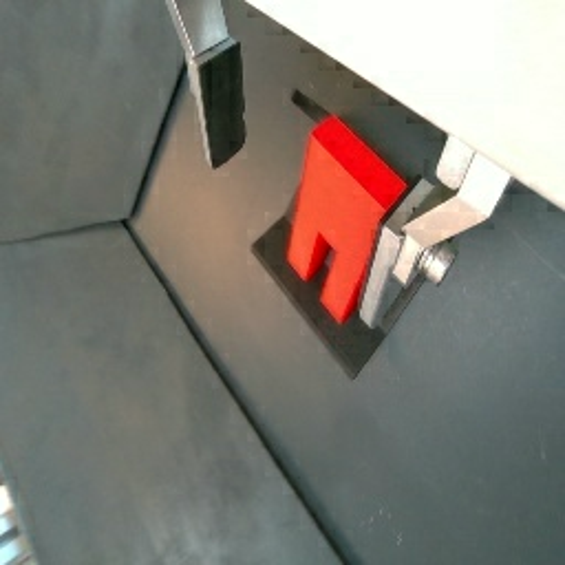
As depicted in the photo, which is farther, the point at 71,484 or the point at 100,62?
the point at 100,62

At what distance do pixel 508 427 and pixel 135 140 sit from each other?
0.41m

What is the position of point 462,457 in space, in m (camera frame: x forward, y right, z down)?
(0.261, 0.143, 0.101)

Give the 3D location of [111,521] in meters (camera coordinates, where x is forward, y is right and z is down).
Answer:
(0.318, -0.153, 0.168)

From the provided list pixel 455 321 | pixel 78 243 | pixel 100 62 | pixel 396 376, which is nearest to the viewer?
pixel 455 321

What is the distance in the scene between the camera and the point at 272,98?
12.52 inches

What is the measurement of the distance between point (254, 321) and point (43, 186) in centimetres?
28.0

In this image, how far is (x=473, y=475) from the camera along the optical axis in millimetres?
258

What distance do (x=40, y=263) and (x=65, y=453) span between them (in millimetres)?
178

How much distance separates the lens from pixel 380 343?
274 millimetres

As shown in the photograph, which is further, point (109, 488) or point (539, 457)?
point (109, 488)

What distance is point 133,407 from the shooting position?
0.35 m

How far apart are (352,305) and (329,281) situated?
2.4 centimetres

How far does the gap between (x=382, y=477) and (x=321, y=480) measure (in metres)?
0.06

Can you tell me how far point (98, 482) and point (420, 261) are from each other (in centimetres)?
34.3

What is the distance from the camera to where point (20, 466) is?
33.3cm

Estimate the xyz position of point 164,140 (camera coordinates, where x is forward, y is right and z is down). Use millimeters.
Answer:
(392, -127, -122)

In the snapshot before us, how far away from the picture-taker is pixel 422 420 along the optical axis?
0.898ft

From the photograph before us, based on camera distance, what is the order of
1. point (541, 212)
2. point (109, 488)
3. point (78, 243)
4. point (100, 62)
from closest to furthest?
point (541, 212) < point (109, 488) < point (100, 62) < point (78, 243)

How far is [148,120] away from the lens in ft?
1.24

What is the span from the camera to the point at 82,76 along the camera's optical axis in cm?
35.5

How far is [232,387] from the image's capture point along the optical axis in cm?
37.0

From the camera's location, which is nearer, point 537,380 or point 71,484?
point 537,380
